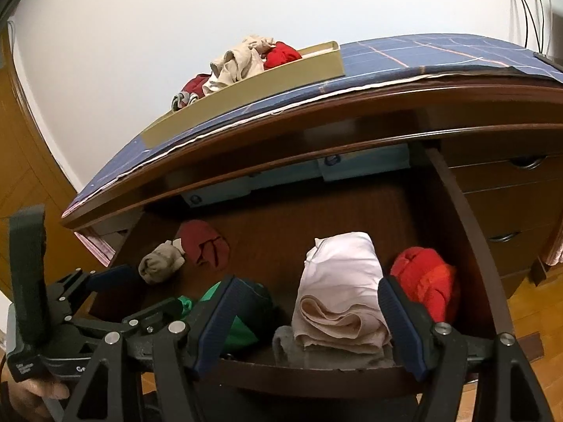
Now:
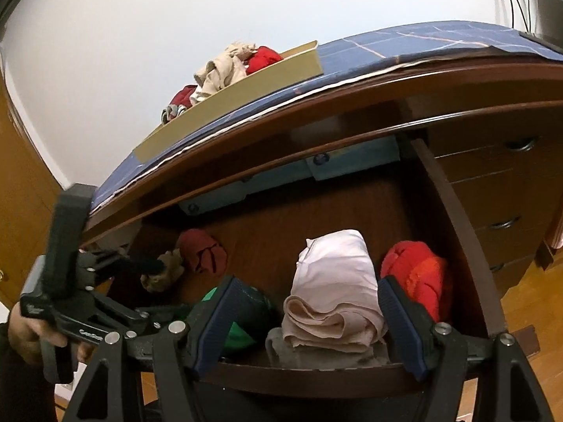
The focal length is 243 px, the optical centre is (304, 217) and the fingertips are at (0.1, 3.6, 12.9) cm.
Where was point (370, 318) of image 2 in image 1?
[382, 320]
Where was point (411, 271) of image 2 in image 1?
[422, 277]
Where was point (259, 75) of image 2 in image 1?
[280, 70]
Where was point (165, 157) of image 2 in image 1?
[176, 144]
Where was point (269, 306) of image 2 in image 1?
[274, 303]
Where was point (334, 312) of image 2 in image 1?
[348, 312]
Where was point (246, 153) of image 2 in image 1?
[263, 148]
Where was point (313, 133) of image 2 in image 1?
[328, 133]
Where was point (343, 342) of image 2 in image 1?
[356, 343]
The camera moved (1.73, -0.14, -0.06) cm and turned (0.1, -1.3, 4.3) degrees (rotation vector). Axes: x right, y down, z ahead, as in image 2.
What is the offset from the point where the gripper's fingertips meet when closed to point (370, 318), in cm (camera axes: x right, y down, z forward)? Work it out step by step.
Same point in image 1: (382, 320)
Lens distortion: too large to triangulate
Depth ≈ 15.4 cm
Right of the camera ≈ 4.5 cm
Down from the camera ≈ 7.1 cm
Offset = (right, down, depth) - fingertips = (4.5, 7.1, 15.4) - (0.1, 3.6, 12.9) = (4.4, 3.5, 2.5) cm
Between the fingers? no
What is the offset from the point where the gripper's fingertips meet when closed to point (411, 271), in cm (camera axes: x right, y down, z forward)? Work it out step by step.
Same point in image 1: (422, 277)
Lens distortion: too large to triangulate
Depth ≈ 16.0 cm
Right of the camera ≈ 7.7 cm
Down from the camera ≈ 4.0 cm
Offset = (right, down, depth) - fingertips = (7.7, 4.0, 16.0) - (0.1, 3.6, 12.9) = (7.6, 0.4, 3.1) cm
Between the fingers? no
